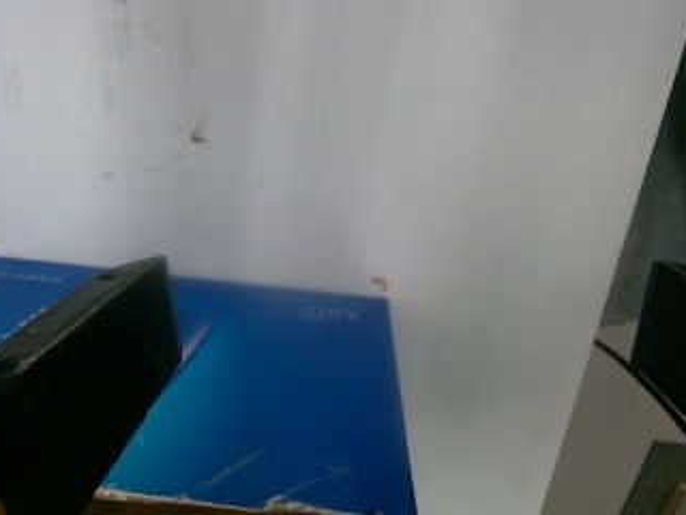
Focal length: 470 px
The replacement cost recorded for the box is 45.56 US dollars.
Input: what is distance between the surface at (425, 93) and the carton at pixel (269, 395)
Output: Looks like 6.8 in.
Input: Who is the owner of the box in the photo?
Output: The photo does not show who owns the box, so I cannot tell.
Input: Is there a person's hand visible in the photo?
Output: No, there is not.
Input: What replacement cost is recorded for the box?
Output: The recorded replacement cost is 45.56 US dollars.
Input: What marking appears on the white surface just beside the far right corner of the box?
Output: A small reddish-orange corner mark.
